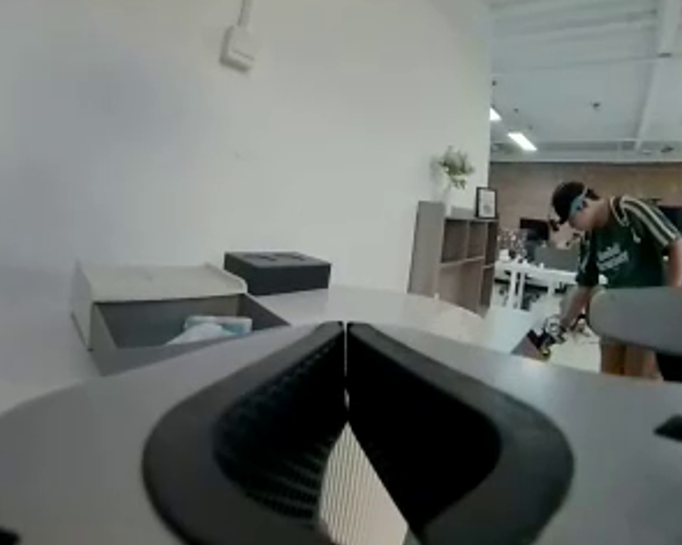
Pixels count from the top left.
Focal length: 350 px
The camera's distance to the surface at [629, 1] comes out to 5.1 feet.
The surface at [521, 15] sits 6.7 feet from the camera.
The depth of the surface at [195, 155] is 2.4 feet.
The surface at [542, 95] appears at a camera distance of 11.4 feet.
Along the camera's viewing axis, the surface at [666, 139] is 12.3 feet out.
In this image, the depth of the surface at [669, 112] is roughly 10.0 feet.
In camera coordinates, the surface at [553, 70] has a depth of 9.3 feet.
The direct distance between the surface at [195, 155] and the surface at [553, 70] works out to 12.2 feet.
